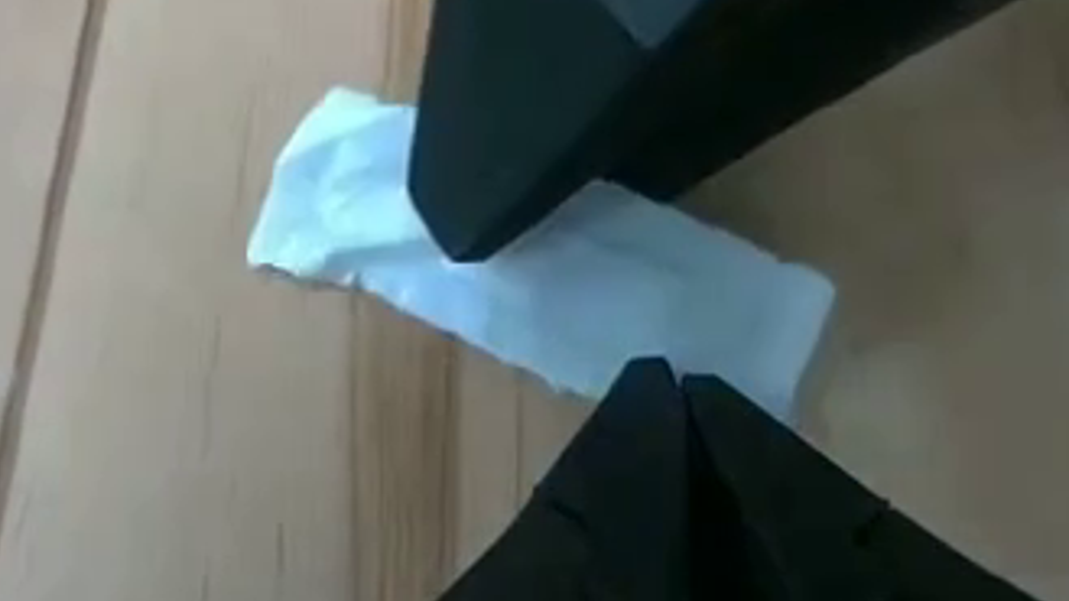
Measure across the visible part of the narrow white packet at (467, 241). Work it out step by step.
Real span ≈ 6.3 cm
Edge pixels: (278, 169), (803, 369)
Span in the image = √((803 - 278)² + (369 - 169)²) = 562 px
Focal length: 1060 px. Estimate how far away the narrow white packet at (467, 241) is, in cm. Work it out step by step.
Depth = focal length · real span / span in the image = 1060 · 6.3 / 562 = 11.9 cm
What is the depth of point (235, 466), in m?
0.105
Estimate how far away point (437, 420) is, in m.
0.109
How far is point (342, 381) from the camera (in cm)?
11.0
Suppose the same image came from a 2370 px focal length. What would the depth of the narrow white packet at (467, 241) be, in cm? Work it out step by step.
Depth = focal length · real span / span in the image = 2370 · 6.3 / 562 = 26.6 cm
